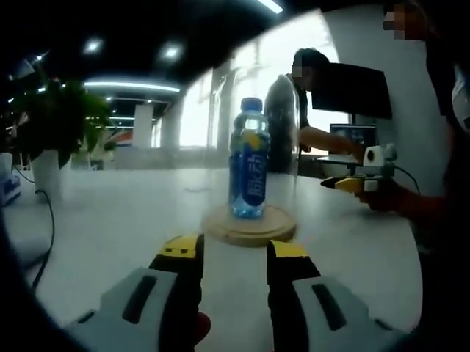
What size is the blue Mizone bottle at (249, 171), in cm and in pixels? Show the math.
Real span ≈ 20.9 cm
Opposite edges: (248, 218), (251, 97)
Apparent span = √((251 − 248)² + (218 − 97)²) = 121 px
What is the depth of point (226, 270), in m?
0.148
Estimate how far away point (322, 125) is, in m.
1.263
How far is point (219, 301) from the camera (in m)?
0.100
